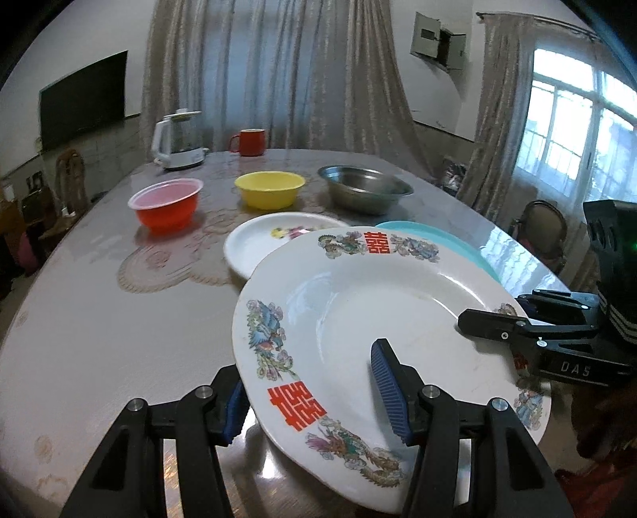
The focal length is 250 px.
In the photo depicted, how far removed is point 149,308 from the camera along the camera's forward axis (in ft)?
0.641

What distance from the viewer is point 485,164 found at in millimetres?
1784

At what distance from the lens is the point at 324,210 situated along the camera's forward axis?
1.314ft

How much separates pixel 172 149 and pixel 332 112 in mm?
1480

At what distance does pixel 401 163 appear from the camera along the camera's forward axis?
6.026ft

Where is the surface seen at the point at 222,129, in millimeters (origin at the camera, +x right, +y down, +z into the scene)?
(-708, -1116, 1474)

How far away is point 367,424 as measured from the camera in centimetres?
8.8

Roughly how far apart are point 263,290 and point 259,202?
0.912 feet

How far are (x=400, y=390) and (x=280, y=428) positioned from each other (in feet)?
0.135

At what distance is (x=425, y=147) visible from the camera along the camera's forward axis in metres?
2.199

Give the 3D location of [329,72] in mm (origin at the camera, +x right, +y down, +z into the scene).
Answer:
(89, -1550, 1346)

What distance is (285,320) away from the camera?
4.37 inches

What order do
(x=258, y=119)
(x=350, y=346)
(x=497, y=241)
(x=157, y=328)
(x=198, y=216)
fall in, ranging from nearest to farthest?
(x=350, y=346)
(x=157, y=328)
(x=198, y=216)
(x=497, y=241)
(x=258, y=119)

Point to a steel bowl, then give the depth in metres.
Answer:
(364, 191), 0.348 metres

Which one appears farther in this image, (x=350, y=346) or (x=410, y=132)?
(x=410, y=132)

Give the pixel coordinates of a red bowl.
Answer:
[167, 203]

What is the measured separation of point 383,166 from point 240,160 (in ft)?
1.606

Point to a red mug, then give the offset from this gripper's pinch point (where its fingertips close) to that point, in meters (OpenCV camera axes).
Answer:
(249, 142), offset (-0.215, -0.467, 0.533)

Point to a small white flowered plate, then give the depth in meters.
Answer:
[259,243], 0.277 meters

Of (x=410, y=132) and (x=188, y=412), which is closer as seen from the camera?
(x=188, y=412)

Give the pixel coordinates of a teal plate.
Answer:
[438, 239]

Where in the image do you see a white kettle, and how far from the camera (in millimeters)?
(177, 140), 518 millimeters

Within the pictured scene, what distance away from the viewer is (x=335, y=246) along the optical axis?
0.157 metres
